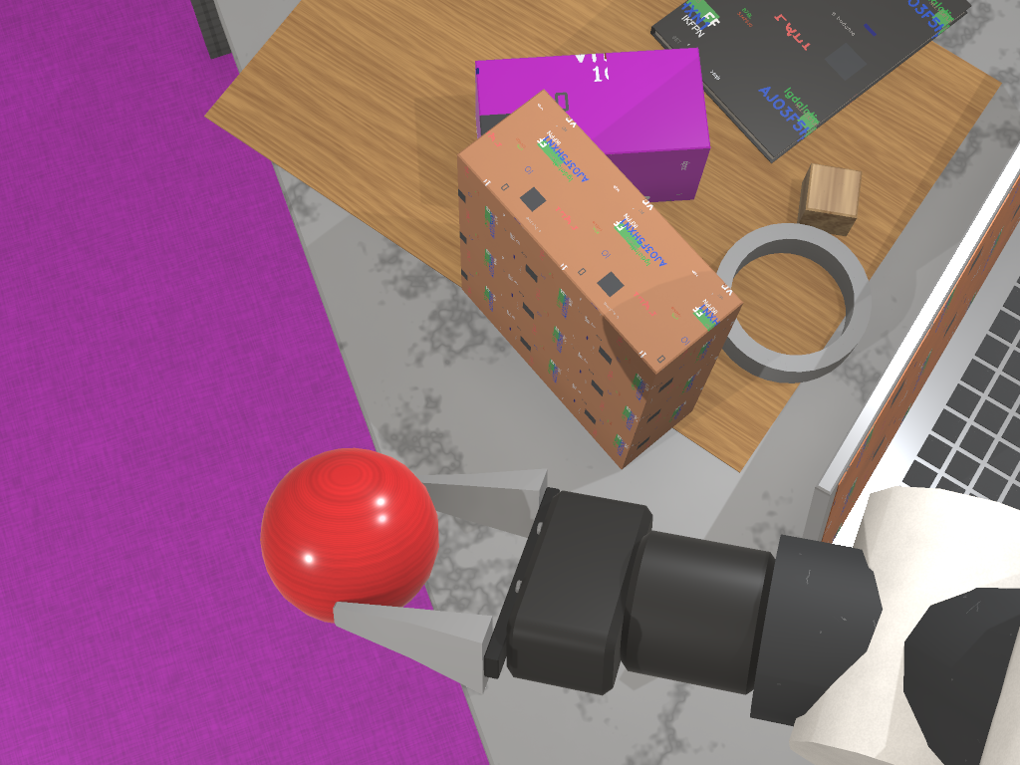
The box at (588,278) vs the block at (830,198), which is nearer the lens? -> the box
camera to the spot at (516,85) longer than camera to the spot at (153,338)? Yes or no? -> no
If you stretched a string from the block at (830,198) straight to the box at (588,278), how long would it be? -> 26.0 cm
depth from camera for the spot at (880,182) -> 100.8 cm
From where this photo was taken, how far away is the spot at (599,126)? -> 93.1 cm
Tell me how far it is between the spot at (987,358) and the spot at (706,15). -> 28.8 cm
